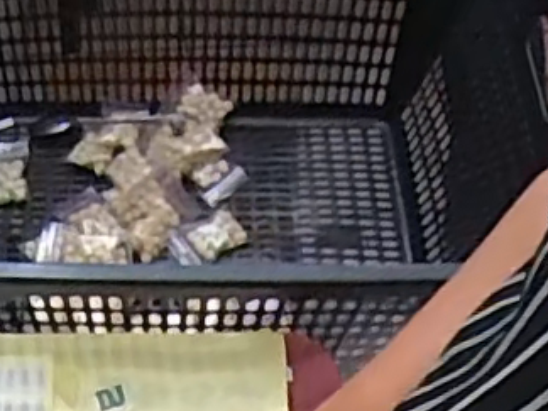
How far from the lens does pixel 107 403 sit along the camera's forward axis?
62.9 centimetres

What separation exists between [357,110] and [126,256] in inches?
12.17

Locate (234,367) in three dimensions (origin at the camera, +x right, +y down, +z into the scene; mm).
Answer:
(-27, 111, 646)

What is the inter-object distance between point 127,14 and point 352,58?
239mm

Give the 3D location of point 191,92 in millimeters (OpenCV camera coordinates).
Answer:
(-88, -122, 1017)

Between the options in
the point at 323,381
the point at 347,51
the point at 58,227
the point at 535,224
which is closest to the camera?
the point at 535,224

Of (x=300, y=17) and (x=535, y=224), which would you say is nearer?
(x=535, y=224)

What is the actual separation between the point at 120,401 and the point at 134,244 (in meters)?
0.293

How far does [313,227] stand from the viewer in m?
0.967

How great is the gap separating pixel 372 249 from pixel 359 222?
44 mm

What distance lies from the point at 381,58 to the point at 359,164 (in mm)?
113

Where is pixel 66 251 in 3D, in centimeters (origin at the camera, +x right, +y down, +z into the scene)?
(-19.5, 4.3, 88.0)

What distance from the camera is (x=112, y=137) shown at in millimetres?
976

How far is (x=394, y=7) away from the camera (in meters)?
0.961

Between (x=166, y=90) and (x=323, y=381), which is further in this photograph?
(x=166, y=90)

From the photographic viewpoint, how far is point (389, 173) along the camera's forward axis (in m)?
1.010

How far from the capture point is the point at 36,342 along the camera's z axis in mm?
633

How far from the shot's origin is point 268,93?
1034 millimetres

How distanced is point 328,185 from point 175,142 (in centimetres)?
16.9

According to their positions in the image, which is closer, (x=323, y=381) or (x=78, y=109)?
(x=323, y=381)

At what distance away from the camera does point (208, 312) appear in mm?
649

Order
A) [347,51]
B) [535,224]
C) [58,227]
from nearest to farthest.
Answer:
[535,224]
[58,227]
[347,51]

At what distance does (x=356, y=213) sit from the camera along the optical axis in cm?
98.3
